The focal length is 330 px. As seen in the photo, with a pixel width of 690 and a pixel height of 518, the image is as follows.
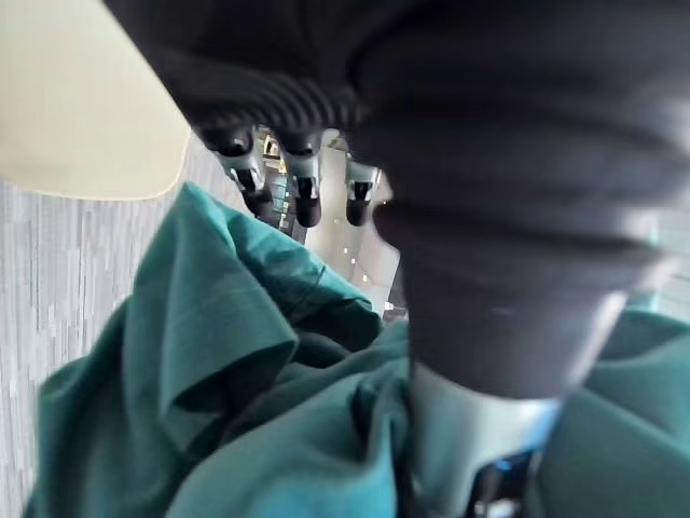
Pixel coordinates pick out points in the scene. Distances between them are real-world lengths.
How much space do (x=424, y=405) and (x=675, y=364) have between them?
0.06 meters

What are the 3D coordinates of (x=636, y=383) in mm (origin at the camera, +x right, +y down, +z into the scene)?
(63, 25, 72)

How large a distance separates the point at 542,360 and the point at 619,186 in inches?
1.27

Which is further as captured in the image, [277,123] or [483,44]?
[277,123]

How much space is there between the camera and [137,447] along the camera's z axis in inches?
3.12

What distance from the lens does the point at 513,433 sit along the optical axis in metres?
0.07

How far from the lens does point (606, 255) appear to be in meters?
0.05

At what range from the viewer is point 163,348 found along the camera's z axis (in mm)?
88

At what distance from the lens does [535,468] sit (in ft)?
0.22

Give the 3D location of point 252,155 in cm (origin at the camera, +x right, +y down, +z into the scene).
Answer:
(-3.9, -4.4, 12.3)

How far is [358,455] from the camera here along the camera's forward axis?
6.6 cm

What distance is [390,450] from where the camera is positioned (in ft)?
0.22

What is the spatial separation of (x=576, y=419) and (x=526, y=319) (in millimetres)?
30

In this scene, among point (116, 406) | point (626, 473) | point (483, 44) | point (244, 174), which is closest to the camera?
point (483, 44)

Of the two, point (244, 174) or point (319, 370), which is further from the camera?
point (244, 174)

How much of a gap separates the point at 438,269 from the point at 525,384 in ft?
0.09

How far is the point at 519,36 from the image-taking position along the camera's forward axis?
42 millimetres

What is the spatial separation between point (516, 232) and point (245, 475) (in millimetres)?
65

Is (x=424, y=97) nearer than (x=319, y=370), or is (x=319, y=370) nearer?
(x=424, y=97)

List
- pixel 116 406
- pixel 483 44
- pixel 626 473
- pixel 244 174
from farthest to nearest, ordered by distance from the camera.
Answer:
pixel 244 174, pixel 116 406, pixel 626 473, pixel 483 44

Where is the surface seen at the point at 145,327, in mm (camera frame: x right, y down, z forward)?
(-58, 16, 90)

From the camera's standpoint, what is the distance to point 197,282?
0.316 feet

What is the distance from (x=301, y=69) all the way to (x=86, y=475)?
0.338ft
